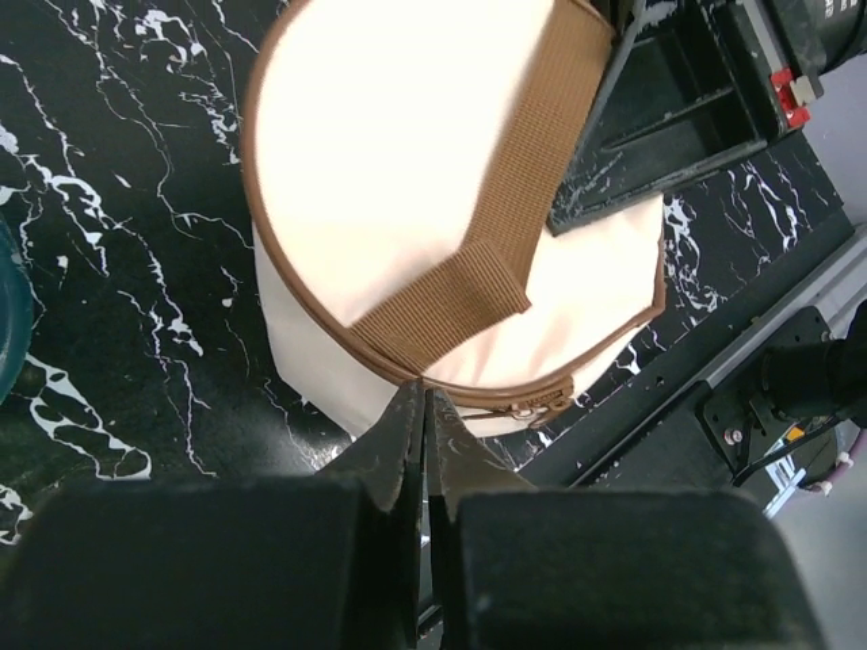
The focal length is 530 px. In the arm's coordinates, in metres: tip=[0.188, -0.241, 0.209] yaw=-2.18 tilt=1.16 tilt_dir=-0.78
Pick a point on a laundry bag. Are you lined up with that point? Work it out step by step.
Laundry bag: at (411, 132)
Where the gripper would land if it went straight down: (314, 435)
Gap right in the picture ≈ -0.004 m
Gap up in the picture ≈ 0.093 m
Picture right, in the arm's axes = (cos(yaw), sin(yaw)) = (cos(-2.18), sin(-2.18)) = (-0.572, -0.820)
Picture up, in the arm's axes = (-sin(yaw), cos(yaw)) = (0.820, -0.572)
Move = gap right × picture right + gap up × picture up = -0.004 × (-0.572, -0.820) + 0.093 × (0.820, -0.572) = (0.079, -0.050) m
New position = tip + move = (0.188, -0.241) + (0.079, -0.050) = (0.267, -0.291) m
Distance to move = √(0.079² + (-0.050)²) = 0.093 m
Lined up (within 0.02 m)? 0.093 ≥ 0.02, so no
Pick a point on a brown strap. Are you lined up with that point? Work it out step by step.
Brown strap: at (470, 291)
Where the gripper would land if it went straight down: (314, 435)
Gap right in the picture ≈ 0.015 m
Gap up in the picture ≈ 0.035 m
Picture right, in the arm's axes = (cos(yaw), sin(yaw)) = (cos(-2.18), sin(-2.18)) = (-0.572, -0.820)
Picture up, in the arm's axes = (-sin(yaw), cos(yaw)) = (0.820, -0.572)
Move = gap right × picture right + gap up × picture up = 0.015 × (-0.572, -0.820) + 0.035 × (0.820, -0.572) = (0.020, -0.032) m
New position = tip + move = (0.188, -0.241) + (0.020, -0.032) = (0.208, -0.273) m
Distance to move = √(0.020² + (-0.032)²) = 0.038 m
Lined up (within 0.02 m)? 0.038 ≥ 0.02, so no
